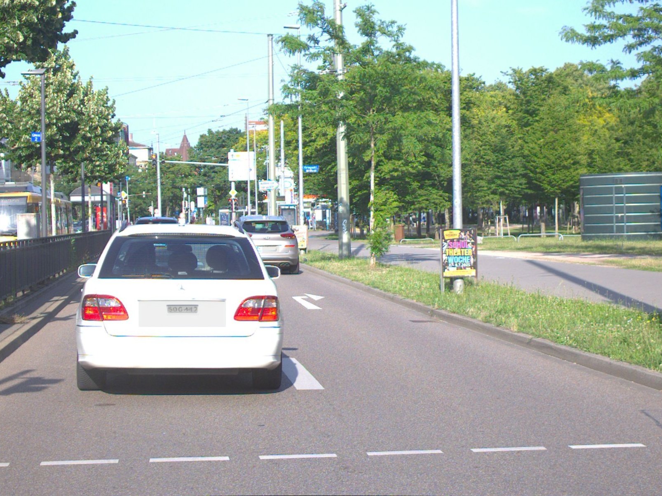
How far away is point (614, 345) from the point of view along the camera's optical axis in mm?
15577

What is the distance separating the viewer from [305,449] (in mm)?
9400

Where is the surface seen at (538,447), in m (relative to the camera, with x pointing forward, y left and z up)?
(9.49, -1.39, -1.32)

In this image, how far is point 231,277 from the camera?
446 inches

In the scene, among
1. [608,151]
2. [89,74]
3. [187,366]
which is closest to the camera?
[187,366]

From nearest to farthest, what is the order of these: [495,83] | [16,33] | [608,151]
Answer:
1. [16,33]
2. [495,83]
3. [608,151]

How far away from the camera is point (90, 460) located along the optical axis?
905cm

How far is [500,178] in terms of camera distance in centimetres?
7594

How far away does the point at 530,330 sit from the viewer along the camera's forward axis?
17804mm

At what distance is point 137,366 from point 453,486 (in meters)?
3.67

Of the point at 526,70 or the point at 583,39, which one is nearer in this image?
the point at 583,39

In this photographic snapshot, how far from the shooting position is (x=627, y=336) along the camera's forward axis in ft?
52.6

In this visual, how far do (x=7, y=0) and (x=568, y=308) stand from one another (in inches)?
356

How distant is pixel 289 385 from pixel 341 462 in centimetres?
284

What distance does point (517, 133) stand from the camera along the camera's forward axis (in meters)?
75.2

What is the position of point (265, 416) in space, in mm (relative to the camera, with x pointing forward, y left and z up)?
(10941, 503, -1291)

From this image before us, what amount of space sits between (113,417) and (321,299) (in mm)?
16011

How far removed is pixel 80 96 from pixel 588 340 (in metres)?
25.9

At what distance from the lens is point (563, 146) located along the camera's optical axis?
75163 millimetres

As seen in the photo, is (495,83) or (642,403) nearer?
(642,403)

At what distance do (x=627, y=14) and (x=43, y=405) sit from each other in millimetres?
24891

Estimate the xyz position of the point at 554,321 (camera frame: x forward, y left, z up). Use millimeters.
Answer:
(18328, -2875, -946)
